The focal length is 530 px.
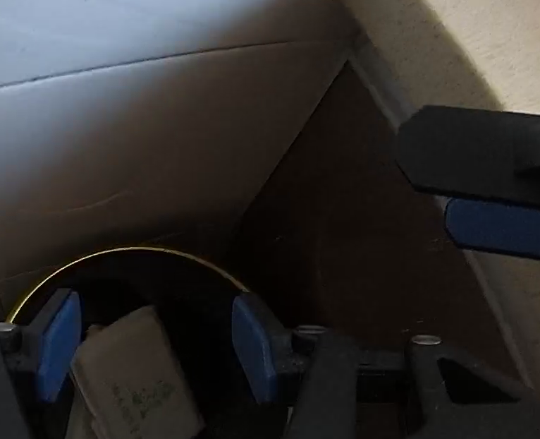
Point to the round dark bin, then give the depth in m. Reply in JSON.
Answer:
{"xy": [82, 265], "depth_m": 0.367}

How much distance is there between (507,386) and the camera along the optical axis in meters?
0.08

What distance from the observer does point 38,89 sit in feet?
0.72

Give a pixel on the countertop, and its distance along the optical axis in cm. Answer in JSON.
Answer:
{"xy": [526, 23], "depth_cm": 24.8}

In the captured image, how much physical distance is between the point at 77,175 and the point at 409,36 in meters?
0.20

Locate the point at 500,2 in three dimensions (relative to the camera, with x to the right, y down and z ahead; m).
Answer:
(0.128, -0.109, 0.247)

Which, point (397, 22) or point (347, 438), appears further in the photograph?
point (397, 22)

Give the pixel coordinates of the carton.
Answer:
(137, 388)

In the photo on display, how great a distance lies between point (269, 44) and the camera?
271mm

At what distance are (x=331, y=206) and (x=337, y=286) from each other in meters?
0.06

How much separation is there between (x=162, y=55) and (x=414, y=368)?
7.80 inches

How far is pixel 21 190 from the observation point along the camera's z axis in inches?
11.08

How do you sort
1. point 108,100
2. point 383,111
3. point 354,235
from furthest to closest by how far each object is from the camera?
point 354,235
point 383,111
point 108,100

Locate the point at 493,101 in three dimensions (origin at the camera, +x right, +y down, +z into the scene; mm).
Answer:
(94, -45, 201)

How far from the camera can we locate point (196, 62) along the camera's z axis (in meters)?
0.26

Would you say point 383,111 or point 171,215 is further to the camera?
point 171,215

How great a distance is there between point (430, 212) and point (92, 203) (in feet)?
0.69

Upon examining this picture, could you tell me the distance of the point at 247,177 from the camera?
40.1 centimetres

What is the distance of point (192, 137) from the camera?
0.32m

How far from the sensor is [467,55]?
20.7cm
